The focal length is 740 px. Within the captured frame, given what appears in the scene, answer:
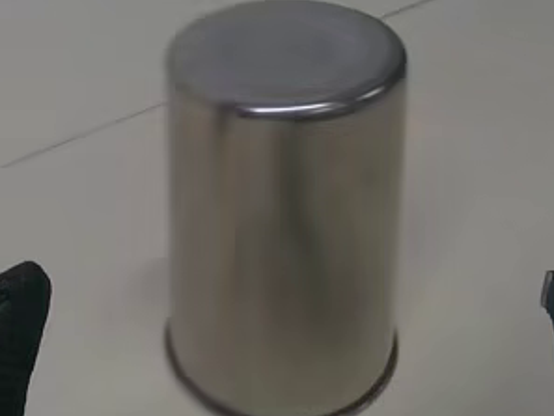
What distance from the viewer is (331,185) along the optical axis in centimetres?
13.6

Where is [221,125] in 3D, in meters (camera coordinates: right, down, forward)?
(-0.010, -0.014, 0.130)

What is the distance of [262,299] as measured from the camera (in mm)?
147

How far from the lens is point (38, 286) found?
0.318ft

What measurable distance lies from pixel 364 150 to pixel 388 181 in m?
0.014

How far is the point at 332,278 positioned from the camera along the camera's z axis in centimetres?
14.7

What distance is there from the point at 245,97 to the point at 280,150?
0.43 inches

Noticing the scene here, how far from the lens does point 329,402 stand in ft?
0.539

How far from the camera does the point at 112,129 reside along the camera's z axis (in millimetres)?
260

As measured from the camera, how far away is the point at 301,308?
14.9 centimetres

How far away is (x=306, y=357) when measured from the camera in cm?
15.6

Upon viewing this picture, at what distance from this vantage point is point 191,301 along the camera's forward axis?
158mm

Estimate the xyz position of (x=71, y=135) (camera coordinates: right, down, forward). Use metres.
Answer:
(-0.073, -0.026, 0.258)

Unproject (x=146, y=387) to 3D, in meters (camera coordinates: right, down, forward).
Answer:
(-0.031, 0.043, 0.173)

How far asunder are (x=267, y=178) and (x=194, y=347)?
0.051 meters
